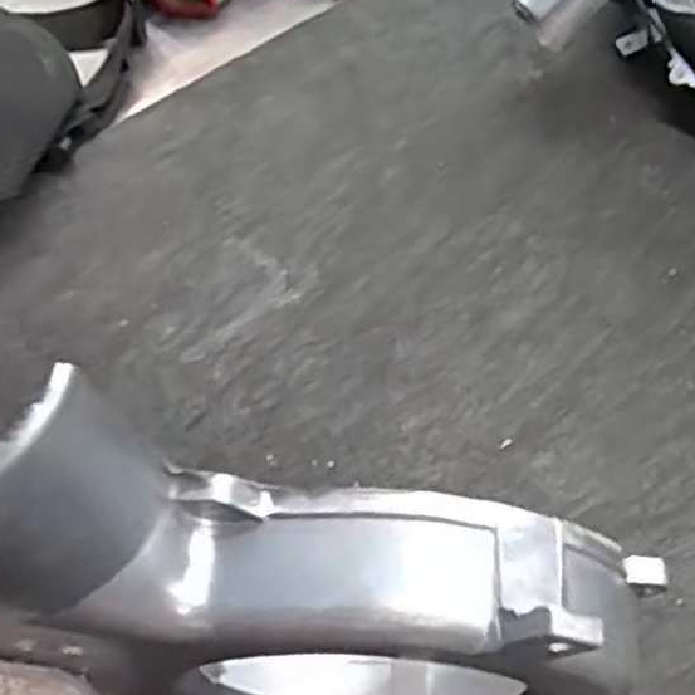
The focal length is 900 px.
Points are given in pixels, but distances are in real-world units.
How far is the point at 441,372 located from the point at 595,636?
220 millimetres

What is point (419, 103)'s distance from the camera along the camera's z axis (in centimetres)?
52.1

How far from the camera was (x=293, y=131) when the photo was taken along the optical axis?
51.9 centimetres

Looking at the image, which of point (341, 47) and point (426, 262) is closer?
point (426, 262)

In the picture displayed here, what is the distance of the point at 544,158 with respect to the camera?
47.1 centimetres

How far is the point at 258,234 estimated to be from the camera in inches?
18.27

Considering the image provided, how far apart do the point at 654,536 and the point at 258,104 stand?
350 millimetres

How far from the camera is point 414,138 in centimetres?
49.8

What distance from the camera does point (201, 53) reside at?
0.589m

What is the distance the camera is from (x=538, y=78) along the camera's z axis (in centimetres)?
52.2

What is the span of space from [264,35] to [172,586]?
18.68 inches

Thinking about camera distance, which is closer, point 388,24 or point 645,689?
point 645,689

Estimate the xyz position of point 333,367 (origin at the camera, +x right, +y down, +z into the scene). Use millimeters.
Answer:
(-5, 9, 398)

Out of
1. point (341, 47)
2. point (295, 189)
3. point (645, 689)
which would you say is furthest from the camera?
point (341, 47)

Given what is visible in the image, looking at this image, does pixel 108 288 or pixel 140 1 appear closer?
pixel 108 288

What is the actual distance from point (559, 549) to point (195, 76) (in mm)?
465

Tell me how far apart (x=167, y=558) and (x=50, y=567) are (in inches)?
0.99

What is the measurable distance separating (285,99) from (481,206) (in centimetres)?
16.0

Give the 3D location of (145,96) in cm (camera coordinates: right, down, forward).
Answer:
(-12.5, -15.8, 56.9)

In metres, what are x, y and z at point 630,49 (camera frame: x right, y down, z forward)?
(0.168, -0.178, 0.511)

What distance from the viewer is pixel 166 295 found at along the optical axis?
442 mm

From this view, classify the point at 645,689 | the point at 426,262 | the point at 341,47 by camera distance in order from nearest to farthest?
the point at 645,689, the point at 426,262, the point at 341,47

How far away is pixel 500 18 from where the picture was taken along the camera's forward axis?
568 mm
